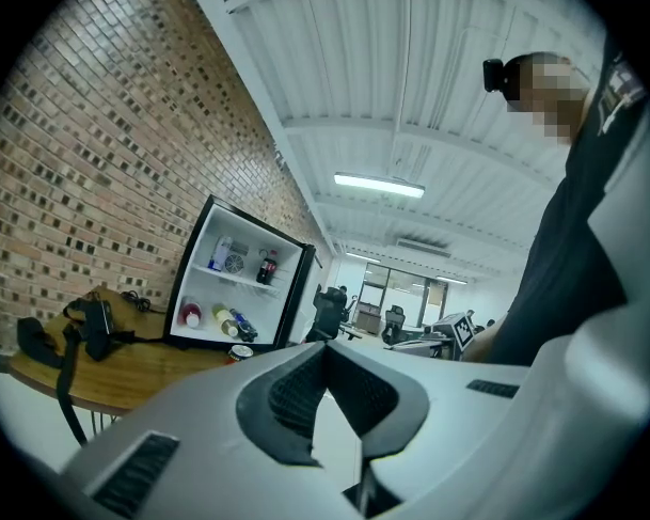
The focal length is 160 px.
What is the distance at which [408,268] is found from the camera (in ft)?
14.91

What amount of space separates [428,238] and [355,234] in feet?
6.27

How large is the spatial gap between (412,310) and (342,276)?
2428 millimetres

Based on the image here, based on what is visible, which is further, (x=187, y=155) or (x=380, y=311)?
(x=380, y=311)

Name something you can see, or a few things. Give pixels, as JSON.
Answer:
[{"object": "red drink can", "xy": [239, 353]}]

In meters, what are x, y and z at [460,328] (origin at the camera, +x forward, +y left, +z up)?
(0.269, -0.287, -0.145)

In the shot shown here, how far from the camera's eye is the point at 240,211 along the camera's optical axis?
507mm

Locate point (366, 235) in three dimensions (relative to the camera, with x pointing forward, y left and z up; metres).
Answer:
(4.447, -1.177, 0.694)

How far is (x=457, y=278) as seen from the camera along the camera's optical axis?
4.36m

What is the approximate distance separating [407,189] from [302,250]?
6.180 feet

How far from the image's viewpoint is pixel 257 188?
5.475ft

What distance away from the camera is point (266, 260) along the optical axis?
0.72 metres

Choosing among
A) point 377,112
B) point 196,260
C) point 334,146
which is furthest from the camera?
point 334,146

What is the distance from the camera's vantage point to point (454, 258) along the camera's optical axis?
4.04 meters

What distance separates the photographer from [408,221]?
3.11 meters

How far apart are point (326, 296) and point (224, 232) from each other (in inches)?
75.80

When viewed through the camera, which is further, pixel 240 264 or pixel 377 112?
pixel 377 112

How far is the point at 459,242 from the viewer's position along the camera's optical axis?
10.796 ft
